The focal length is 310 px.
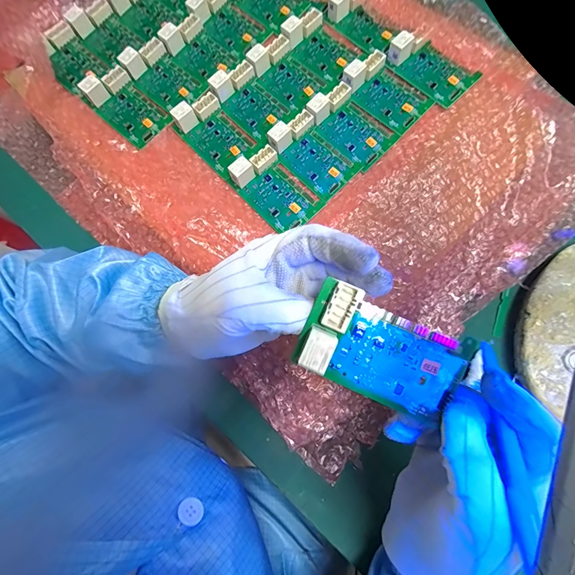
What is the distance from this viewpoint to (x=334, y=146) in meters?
0.348

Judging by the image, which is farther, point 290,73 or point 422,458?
point 290,73

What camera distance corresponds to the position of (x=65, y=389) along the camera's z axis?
0.885ft

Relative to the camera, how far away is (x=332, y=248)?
7.18 inches

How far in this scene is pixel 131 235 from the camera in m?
0.324

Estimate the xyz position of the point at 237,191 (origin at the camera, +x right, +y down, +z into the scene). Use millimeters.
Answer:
(-56, -107, 343)

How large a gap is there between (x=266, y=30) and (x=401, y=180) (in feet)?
0.875

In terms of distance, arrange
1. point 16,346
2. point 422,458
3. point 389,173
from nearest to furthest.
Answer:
point 422,458 → point 16,346 → point 389,173

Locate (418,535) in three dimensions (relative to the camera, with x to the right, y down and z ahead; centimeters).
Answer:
(7.9, 15.0, 18.6)

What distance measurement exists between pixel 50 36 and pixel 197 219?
1.092 feet

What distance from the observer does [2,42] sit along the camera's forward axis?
36.0 centimetres

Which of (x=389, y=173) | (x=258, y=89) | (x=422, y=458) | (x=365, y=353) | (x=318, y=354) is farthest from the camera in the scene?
(x=258, y=89)

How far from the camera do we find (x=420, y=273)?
313mm

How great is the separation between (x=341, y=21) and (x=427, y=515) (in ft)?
1.689

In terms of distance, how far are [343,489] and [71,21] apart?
0.616m

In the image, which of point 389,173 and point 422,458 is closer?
point 422,458

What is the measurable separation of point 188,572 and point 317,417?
14.3 cm

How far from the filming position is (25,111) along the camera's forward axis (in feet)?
1.318

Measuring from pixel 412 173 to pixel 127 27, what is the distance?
1.360ft

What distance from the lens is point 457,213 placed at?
1.067 feet

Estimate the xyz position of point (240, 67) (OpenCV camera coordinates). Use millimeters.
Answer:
(-55, -258, 362)

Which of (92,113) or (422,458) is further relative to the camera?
(92,113)

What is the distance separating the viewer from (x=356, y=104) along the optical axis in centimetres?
36.0
